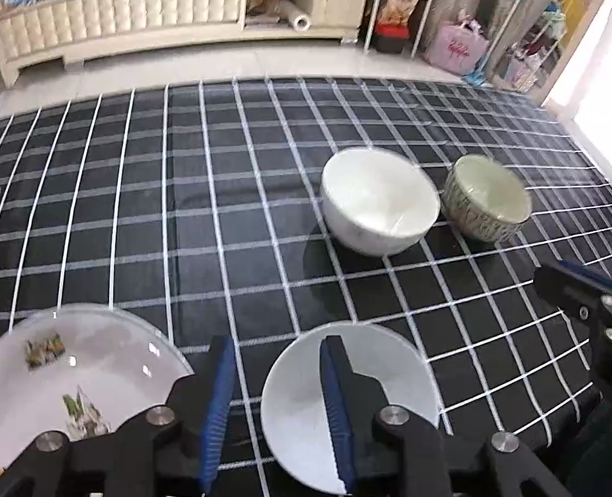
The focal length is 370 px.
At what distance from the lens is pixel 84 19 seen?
1119 mm

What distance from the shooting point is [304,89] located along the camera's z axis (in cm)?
52.1

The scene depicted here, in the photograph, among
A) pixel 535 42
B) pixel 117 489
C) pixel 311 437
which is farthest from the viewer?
pixel 535 42

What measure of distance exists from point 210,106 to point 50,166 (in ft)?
0.733

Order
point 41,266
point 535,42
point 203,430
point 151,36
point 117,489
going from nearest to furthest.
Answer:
point 117,489 → point 203,430 → point 41,266 → point 151,36 → point 535,42

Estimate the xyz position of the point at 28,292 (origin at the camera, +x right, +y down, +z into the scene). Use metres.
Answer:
(-0.249, 0.041, 0.266)

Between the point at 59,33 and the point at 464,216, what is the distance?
65.36 inches

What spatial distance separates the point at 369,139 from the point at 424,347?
0.281 m

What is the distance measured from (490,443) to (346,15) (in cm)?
189.6

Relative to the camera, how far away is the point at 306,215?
1.213ft

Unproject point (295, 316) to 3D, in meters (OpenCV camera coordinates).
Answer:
(-0.008, 0.055, 0.302)

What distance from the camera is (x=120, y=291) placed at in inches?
11.30

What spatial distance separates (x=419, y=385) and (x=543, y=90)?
5.955 feet

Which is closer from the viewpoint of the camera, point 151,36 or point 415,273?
point 415,273

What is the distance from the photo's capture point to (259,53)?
1467 millimetres

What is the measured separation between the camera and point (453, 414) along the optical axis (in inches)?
10.50

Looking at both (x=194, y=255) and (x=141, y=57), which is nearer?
(x=194, y=255)

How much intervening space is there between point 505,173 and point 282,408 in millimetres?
361

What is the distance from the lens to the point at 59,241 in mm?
304

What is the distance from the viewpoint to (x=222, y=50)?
145.3 cm

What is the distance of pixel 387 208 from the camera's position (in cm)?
37.3

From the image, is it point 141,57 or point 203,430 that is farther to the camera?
point 141,57

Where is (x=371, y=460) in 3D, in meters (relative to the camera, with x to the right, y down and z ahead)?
(0.014, 0.044, 0.067)
